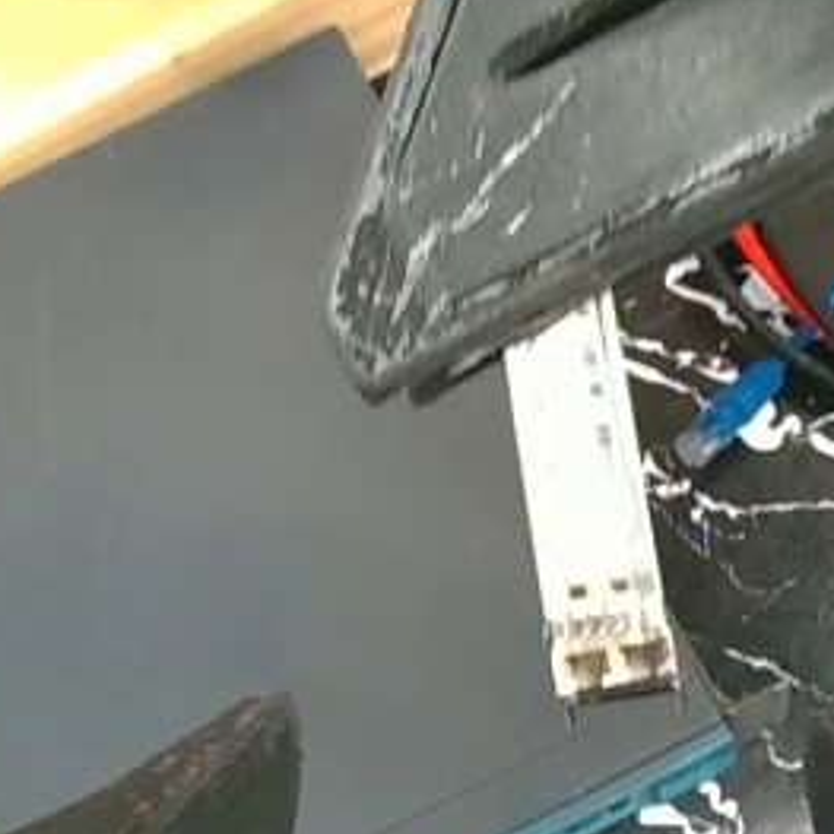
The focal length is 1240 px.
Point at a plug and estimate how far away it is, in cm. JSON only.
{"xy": [585, 518], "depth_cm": 13.8}
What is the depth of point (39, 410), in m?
0.394
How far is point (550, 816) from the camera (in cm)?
32.7
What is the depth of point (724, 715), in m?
0.329
